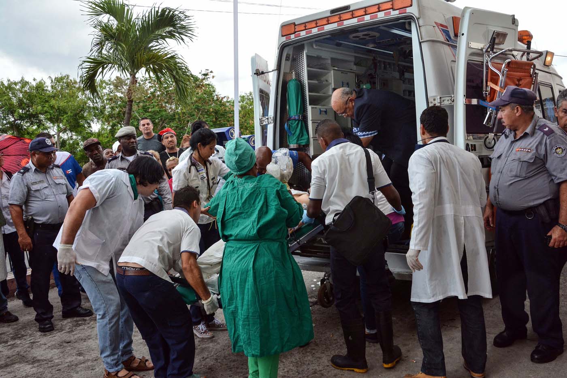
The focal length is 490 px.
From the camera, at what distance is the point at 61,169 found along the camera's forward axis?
5117 mm

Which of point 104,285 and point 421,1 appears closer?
point 104,285

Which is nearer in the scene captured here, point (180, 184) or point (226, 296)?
point (226, 296)

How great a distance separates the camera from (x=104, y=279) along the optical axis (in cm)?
330

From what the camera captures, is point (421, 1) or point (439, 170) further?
point (421, 1)

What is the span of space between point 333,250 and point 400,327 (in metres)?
1.27

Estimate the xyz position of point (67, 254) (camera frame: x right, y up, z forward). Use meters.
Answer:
(-1.38, -0.42, 3.11)

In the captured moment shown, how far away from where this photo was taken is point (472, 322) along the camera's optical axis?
3033mm

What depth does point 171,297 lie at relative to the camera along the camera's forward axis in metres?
2.99

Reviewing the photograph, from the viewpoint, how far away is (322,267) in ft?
13.9

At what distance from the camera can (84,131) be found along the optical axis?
2192 cm

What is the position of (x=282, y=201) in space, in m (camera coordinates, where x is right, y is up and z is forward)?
(-0.01, -0.07, 2.83)

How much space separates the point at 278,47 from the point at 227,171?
145 cm

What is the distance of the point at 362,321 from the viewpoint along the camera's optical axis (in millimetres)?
3301

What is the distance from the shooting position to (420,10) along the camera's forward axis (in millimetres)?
3984

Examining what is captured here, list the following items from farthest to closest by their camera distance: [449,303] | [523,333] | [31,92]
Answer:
[31,92] → [449,303] → [523,333]

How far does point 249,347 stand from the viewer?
2754 mm

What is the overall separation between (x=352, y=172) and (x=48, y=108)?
21.1 meters

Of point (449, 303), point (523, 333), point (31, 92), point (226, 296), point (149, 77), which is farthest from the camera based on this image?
point (31, 92)

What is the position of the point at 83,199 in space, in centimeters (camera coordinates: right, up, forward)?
(-126, -6, 305)

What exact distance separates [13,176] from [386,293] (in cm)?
385

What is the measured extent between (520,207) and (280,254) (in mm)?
1698

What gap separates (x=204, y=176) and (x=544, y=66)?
4346mm
